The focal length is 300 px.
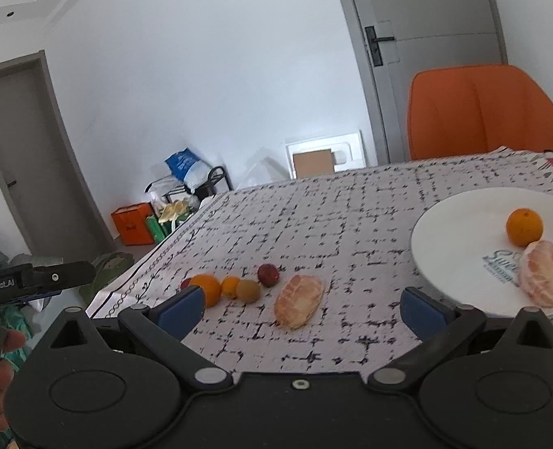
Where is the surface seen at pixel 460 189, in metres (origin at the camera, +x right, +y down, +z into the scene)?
(0.266, -0.050, 0.381)

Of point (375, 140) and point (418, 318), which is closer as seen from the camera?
point (418, 318)

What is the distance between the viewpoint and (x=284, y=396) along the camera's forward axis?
5.2 centimetres

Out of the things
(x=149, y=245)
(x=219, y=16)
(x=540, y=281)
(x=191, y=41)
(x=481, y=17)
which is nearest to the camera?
(x=540, y=281)

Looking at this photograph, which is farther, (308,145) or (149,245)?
(149,245)

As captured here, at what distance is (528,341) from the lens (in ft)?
0.20

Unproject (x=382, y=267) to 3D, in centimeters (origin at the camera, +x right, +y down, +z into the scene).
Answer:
(11.1, 4.5, 30.5)

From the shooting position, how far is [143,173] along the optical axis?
233.9cm

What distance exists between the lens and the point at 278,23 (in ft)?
4.89

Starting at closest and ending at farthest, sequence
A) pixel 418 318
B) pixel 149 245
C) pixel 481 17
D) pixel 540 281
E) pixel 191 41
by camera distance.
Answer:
pixel 418 318 → pixel 540 281 → pixel 481 17 → pixel 191 41 → pixel 149 245

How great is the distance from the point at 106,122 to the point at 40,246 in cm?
120.6

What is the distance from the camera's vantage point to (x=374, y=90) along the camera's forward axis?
1.53 meters

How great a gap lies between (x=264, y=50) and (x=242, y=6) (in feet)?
1.07

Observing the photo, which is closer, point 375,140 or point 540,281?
point 540,281

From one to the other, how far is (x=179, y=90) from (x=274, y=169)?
0.89 meters

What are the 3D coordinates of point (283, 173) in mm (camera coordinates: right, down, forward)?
(44, -324, 1930)

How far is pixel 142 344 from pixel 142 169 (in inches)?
100.12

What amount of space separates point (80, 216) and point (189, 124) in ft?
4.66

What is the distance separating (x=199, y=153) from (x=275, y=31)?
3.292ft

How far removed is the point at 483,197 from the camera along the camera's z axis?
294 mm

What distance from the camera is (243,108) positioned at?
1.84 metres

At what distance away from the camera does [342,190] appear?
19.84 inches

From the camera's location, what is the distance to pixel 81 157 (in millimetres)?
2418
